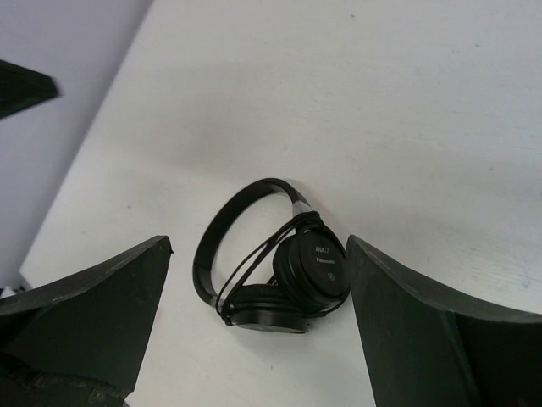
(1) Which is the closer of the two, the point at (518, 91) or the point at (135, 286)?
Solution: The point at (135, 286)
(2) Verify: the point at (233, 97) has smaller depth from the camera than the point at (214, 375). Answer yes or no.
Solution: No
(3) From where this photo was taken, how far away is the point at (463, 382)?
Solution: 6.3 cm
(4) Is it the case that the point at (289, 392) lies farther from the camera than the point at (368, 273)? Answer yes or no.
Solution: Yes
